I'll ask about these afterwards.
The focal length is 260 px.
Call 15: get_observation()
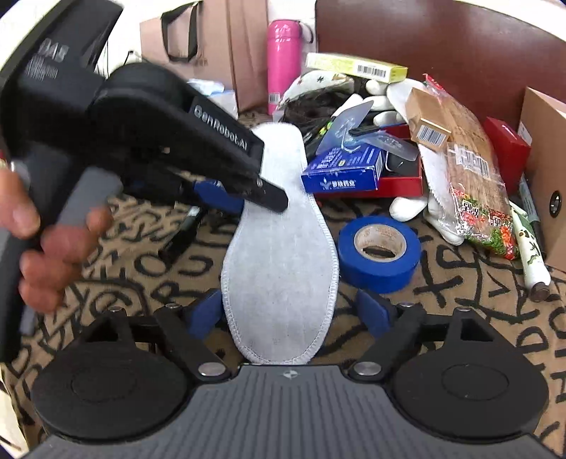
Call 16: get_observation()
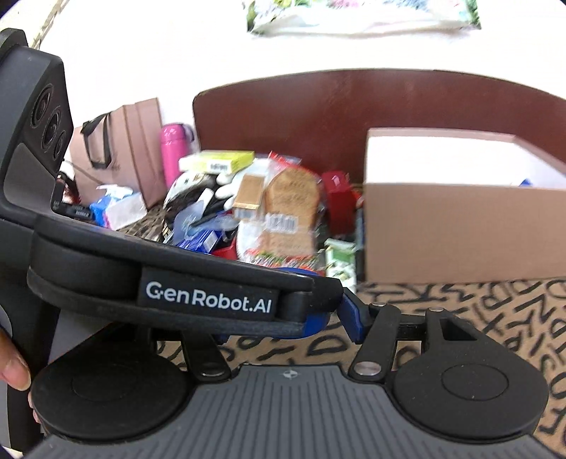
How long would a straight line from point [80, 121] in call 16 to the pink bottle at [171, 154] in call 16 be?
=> 502 mm
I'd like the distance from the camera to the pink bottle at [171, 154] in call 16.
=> 539 mm
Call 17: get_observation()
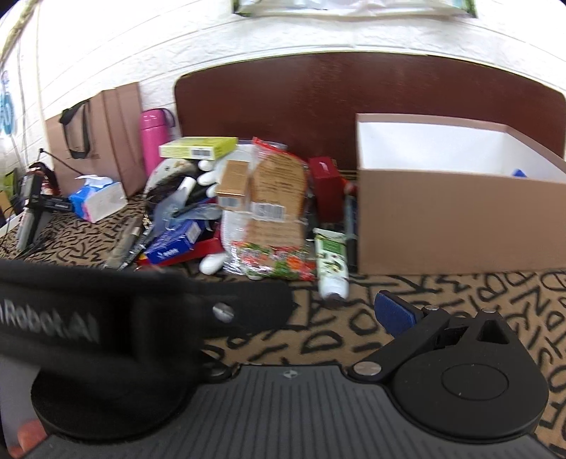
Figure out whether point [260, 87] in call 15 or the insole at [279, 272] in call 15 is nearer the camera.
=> the insole at [279, 272] in call 15
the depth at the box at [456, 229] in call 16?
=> 213 mm
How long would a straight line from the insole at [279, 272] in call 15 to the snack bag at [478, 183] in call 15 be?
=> 171 mm
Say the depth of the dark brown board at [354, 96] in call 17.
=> 409 mm
